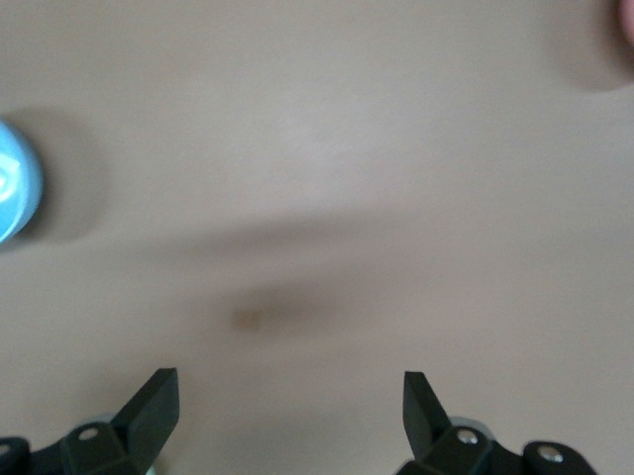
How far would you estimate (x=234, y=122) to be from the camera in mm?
389

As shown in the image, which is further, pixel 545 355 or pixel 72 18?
pixel 545 355

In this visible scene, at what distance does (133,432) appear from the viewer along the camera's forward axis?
114 mm

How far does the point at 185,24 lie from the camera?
1.224 feet

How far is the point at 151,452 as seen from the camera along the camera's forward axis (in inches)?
4.95

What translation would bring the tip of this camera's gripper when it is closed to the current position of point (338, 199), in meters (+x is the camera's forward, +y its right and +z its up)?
(0.243, 0.031, 0.102)

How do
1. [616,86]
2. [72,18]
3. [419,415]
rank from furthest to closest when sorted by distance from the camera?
1. [616,86]
2. [72,18]
3. [419,415]

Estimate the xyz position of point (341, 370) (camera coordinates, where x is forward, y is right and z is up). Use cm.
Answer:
(43.4, 2.5, -14.9)

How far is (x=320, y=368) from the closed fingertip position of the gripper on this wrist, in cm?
28.3

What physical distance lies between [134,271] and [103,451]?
0.338 metres

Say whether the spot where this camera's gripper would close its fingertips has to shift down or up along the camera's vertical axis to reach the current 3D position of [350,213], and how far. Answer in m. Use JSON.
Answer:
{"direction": "up", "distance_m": 0.087}

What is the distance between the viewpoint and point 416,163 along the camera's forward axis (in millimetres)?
406

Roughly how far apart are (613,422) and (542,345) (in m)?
0.141

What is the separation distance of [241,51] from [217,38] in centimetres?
2.6

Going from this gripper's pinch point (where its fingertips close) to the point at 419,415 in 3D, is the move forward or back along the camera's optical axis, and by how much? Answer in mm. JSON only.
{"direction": "back", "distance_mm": 42}

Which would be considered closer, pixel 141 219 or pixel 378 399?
pixel 141 219

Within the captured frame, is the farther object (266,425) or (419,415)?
(266,425)

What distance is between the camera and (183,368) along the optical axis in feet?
1.388

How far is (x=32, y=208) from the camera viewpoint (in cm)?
36.2

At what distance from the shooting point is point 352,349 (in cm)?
43.2

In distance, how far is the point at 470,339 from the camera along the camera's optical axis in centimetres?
43.8

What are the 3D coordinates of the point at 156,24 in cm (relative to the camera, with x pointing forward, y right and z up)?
(37.1, -16.0, 21.0)

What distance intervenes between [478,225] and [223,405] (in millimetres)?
350

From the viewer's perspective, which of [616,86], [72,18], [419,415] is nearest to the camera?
[419,415]

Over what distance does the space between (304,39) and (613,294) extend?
1.469 feet

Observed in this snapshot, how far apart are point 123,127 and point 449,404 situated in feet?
1.544

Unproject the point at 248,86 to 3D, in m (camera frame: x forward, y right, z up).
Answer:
(0.385, -0.072, 0.154)
